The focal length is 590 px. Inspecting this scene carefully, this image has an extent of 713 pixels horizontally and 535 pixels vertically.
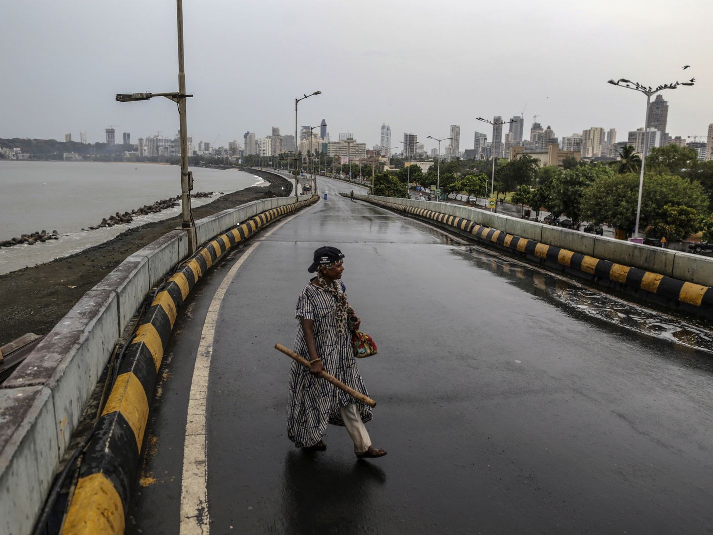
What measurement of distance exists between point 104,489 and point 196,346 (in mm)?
3413

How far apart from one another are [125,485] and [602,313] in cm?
727

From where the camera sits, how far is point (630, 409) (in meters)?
5.27

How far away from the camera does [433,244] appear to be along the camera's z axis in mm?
17540

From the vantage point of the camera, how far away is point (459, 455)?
4350 mm

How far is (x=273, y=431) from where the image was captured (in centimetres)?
467

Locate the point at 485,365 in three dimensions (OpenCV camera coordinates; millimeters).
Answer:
(1396, 1056, 6363)

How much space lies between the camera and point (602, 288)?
35.0ft

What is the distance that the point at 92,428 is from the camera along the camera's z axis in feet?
13.2

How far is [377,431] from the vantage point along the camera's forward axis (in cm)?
472

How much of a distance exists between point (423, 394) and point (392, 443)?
3.38 ft

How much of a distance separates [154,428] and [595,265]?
9.05 meters

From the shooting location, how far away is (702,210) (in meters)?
53.6

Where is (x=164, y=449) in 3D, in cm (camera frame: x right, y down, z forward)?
(-139, 132, 432)

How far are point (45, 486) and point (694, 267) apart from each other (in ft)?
30.5

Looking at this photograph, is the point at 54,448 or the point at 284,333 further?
the point at 284,333

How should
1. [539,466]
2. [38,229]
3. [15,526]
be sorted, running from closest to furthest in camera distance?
[15,526], [539,466], [38,229]

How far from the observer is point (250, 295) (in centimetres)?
948

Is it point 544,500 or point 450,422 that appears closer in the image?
point 544,500

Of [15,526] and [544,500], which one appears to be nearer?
[15,526]

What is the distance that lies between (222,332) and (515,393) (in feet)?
11.9

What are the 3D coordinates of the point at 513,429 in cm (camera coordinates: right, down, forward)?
(128, 132, 481)

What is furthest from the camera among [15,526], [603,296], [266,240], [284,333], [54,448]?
[266,240]
